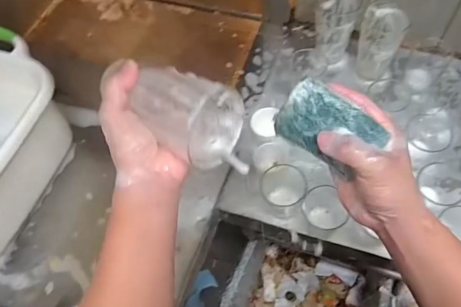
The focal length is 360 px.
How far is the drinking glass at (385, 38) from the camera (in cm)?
74.7
